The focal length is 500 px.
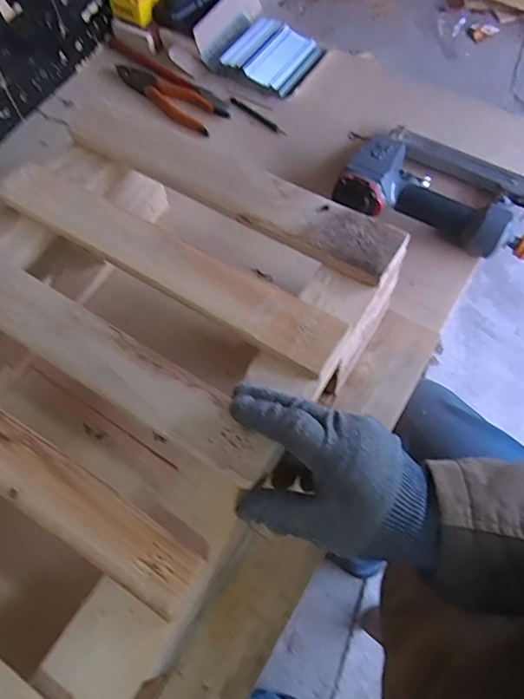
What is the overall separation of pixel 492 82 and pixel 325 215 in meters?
1.306

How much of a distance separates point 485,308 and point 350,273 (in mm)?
888

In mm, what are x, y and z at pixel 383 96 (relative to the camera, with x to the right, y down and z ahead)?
(163, -341, 671)

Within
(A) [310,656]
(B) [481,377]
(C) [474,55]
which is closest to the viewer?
(A) [310,656]

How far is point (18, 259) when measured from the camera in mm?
447

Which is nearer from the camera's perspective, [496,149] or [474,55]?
[496,149]

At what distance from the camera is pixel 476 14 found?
1.497 m

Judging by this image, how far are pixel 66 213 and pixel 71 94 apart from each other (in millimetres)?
368

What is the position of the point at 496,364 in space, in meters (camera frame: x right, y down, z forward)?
(0.536, 0.035, 1.136)

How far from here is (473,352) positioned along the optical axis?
45.22 inches

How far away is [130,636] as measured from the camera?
1.042 ft

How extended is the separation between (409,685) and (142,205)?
533mm

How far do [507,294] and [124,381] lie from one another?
1.092m

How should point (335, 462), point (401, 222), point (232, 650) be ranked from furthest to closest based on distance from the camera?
point (401, 222)
point (232, 650)
point (335, 462)

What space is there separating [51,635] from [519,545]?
0.394 metres

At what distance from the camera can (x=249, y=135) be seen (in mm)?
659

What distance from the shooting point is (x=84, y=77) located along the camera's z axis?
713 mm

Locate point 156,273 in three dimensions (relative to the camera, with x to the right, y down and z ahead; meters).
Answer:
(-0.089, -0.064, 0.418)

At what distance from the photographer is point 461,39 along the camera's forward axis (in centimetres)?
146.0

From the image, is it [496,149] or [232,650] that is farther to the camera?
[496,149]

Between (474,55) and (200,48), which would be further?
(474,55)

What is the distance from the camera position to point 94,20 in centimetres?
70.8

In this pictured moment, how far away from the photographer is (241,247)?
0.583 m
